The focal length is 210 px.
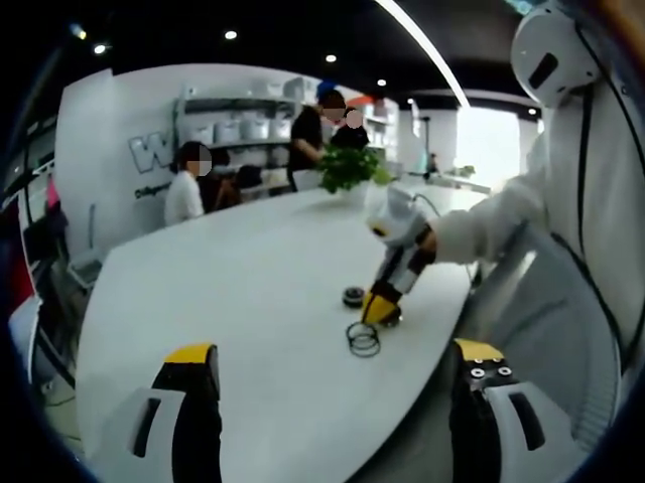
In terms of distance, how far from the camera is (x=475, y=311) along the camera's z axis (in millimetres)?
308

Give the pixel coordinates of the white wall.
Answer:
(101, 121)

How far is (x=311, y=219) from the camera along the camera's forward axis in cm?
83.6

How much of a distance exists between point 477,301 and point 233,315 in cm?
44.2

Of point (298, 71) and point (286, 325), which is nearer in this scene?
point (286, 325)

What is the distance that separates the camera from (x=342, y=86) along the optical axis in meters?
3.164

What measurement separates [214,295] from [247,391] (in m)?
0.239

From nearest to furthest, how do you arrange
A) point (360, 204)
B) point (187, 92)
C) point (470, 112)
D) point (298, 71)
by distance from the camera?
point (360, 204) → point (187, 92) → point (298, 71) → point (470, 112)

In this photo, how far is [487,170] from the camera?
12.060 feet

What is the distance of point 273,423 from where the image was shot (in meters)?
0.168

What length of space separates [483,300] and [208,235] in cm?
84.8

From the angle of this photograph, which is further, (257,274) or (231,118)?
(231,118)

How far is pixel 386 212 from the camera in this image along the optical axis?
0.931 ft

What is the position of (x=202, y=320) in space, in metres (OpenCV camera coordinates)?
(-0.224, 0.132, 0.315)

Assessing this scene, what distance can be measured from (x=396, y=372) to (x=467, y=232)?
0.228 m

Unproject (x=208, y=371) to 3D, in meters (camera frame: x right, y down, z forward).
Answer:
(-0.055, 0.057, 0.073)

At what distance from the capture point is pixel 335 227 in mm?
738

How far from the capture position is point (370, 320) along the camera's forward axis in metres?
0.287
